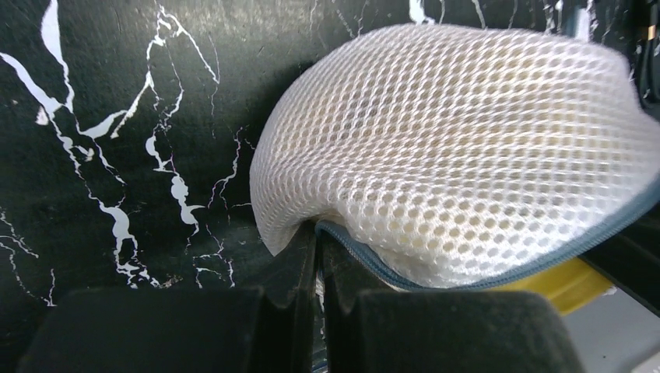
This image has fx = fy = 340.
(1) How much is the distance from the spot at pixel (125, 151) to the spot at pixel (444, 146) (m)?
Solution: 0.149 m
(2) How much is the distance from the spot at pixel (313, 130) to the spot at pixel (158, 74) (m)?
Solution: 0.093 m
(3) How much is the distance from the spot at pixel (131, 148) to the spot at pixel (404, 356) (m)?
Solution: 0.175 m
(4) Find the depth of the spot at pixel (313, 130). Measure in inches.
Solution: 4.9 in.
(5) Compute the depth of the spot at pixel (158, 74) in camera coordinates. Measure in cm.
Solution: Maybe 16.3 cm.
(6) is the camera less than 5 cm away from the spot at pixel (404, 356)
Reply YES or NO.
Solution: YES
